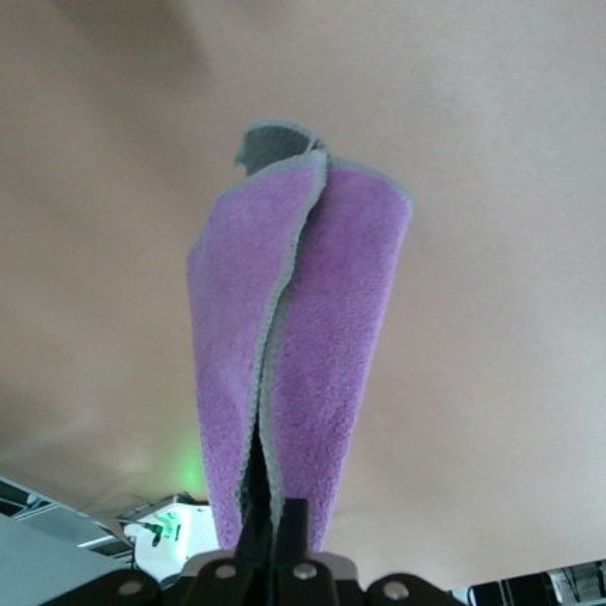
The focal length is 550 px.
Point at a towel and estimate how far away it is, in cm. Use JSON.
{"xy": [291, 264], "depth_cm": 19.6}
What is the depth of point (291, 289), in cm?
19.9
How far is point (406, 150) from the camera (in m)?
0.443
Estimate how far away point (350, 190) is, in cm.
21.3
